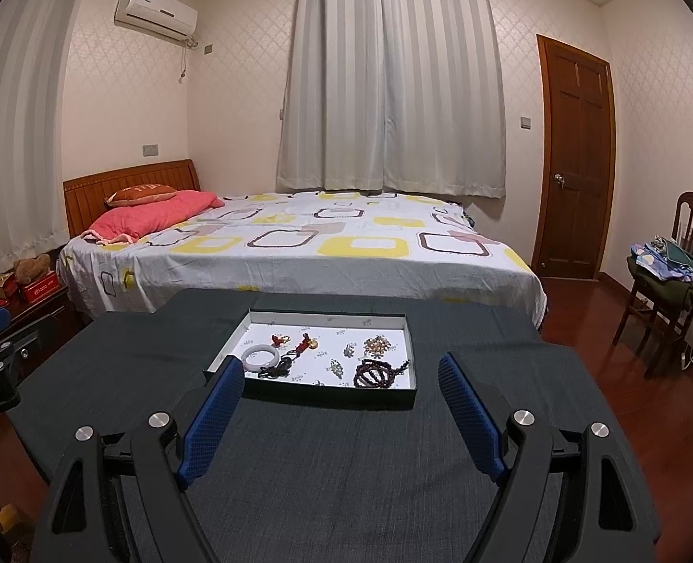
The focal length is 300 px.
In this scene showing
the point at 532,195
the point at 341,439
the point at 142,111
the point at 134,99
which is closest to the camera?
the point at 341,439

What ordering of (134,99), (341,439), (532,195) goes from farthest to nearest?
(532,195)
(134,99)
(341,439)

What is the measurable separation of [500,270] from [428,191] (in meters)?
1.375

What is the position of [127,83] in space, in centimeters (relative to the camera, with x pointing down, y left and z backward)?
(-138.7, 152.2, -125.7)

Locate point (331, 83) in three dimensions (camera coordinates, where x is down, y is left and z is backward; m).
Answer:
(-1.383, 0.099, -1.727)

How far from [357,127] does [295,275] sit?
1.509 m

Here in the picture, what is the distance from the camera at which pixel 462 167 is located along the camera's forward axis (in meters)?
1.847

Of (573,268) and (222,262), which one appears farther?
(573,268)

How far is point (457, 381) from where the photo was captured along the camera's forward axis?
97 millimetres

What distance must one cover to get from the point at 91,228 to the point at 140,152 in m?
0.847

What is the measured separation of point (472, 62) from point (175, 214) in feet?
7.224

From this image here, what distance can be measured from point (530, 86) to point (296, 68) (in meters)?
1.779

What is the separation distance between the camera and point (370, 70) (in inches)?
65.23

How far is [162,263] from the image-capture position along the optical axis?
0.880m

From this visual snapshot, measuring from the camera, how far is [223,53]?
176.3cm

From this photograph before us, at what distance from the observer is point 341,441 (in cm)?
34.2

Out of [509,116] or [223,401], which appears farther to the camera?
[509,116]

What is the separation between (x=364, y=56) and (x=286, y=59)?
2.031ft

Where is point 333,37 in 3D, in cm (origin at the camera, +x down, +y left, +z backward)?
(-174.4, 8.4, -157.2)

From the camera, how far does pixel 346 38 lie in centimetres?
158.4

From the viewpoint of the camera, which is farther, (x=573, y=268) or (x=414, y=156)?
(x=573, y=268)

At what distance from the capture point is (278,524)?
0.227 metres

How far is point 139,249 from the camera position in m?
0.967
